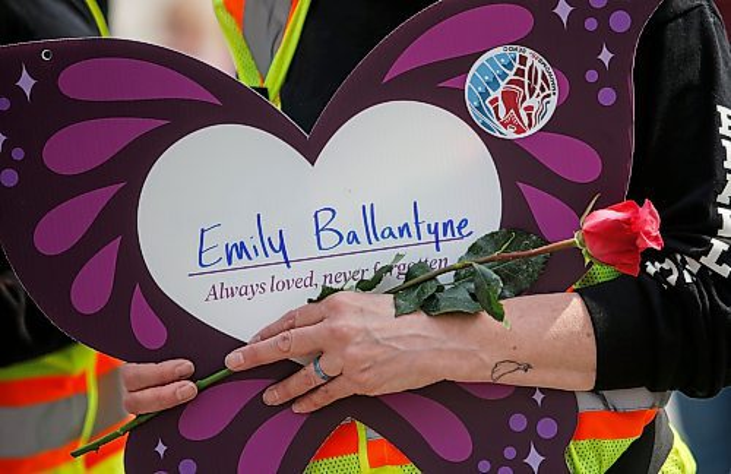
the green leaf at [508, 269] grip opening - 0.05 m
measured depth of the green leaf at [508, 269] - 1.43 m
